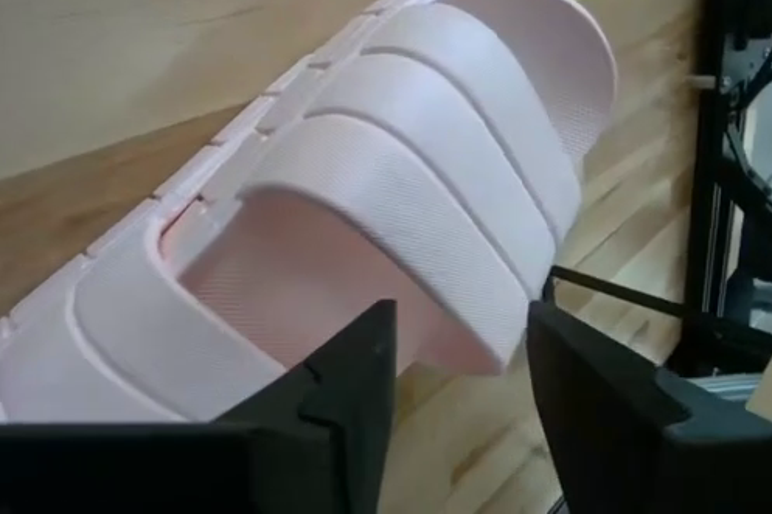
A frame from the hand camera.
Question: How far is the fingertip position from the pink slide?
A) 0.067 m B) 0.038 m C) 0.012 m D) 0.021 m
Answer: B

